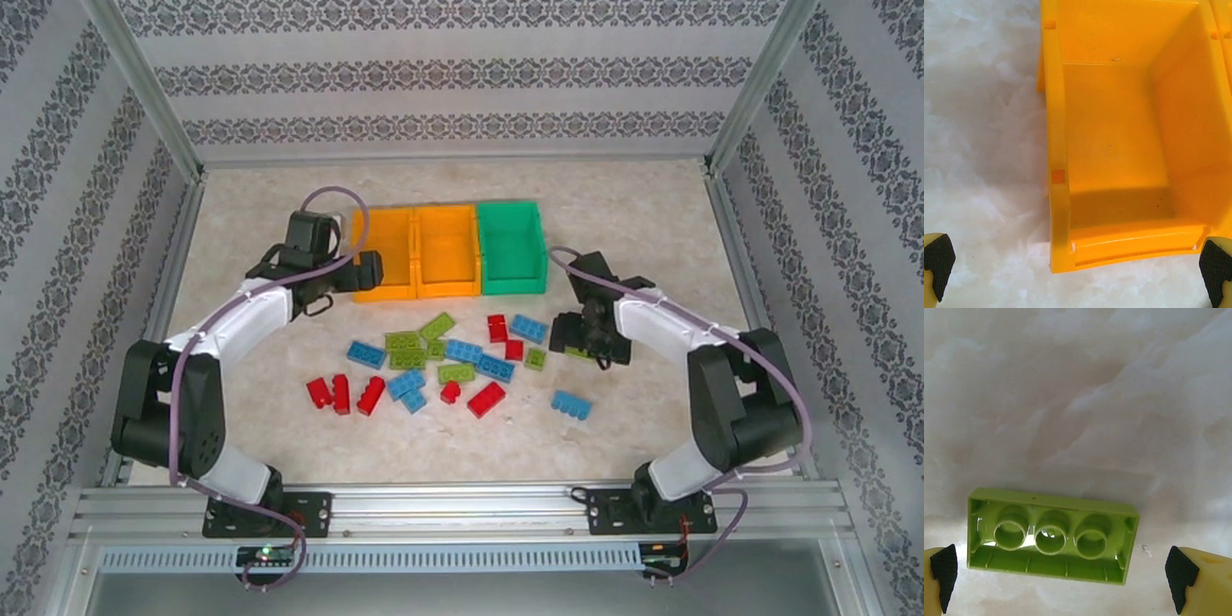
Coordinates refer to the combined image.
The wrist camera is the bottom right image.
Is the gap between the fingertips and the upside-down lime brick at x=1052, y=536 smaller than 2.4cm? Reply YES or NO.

YES

